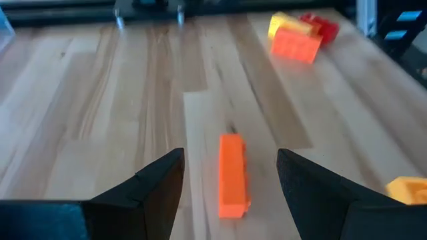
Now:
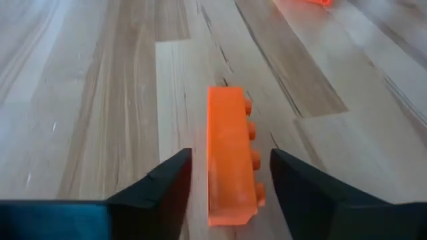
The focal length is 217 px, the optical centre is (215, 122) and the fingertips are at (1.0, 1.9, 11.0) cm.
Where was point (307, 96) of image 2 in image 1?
[287, 135]
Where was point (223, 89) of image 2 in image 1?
[230, 138]
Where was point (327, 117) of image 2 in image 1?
[299, 150]
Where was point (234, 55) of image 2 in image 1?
[239, 104]
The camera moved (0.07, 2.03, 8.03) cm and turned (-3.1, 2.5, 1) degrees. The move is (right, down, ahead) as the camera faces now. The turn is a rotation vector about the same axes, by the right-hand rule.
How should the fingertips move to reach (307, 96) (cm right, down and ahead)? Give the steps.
In image 1: (287, 135)
Lens distortion: small
Corrected for the turn = (287, 135) rotated by (3.1, -2.5, -1) degrees = (277, 122)
Parallax in x = 277 − 307 = -30 px
Pixels from centre = 277 − 215 = 62 px
Depth = (focal length × move right − pixels from centre × move ahead) ÷ parallax = (217 × 0.07 − 62 × 8.03) ÷ (-30) = (15.19 − 497.86) ÷ (-30) = -482.67 ÷ (-30) = 16.1 cm
Right of the camera = (x − centre x) × depth ÷ focal length = (307 − 215) × 16.1 ÷ 217 = 6.8 cm
Down from the camera = (y − centre y) × depth ÷ focal length = (96 − 122) × 16.1 ÷ 217 = -1.9 cm
From the fingertips = (right, down, depth) − fingertips = (6.8, -1.9, 16.1) − (1.0, 1.9, 11.0) = (5.8, -3.8, 5.1) cm
Would closing now pinch that exact spot? no
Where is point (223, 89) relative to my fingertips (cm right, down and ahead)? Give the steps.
In image 1: (230, 138)
Lens distortion: small
Corrected for the turn = (230, 138) rotated by (3.1, -2.5, -1) degrees = (221, 126)
Parallax in y = 126 − 89 = 37 px
Pixels from centre = 126 − 122 = 4 px
Depth = (focal length × move down − pixels from centre × move ahead) ÷ parallax = (217 × 2.03 − 4 × 8.03) ÷ 37 = (440.51 − 32.12) ÷ 37 = 408.39 ÷ 37 = 11.0 cm
Right of the camera = (x − centre x) × depth ÷ focal length = (223 − 215) × 11.0 ÷ 217 = 0.4 cm
Down from the camera = (y − centre y) × depth ÷ focal length = (89 − 122) × 11.0 ÷ 217 = -1.7 cm
From the fingertips = (right, down, depth) − fingertips = (0.4, -1.7, 11.0) − (1.0, 1.9, 11.0) = (-0.6, -3.6, 0.0) cm
Would closing now pinch that exact spot? no
